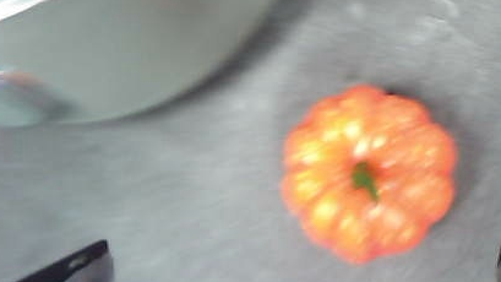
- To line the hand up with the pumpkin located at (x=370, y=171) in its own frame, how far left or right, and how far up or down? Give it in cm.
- 2.9 cm to the right, 2.7 cm down.
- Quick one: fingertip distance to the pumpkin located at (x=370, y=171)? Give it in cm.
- Around 12.1 cm.
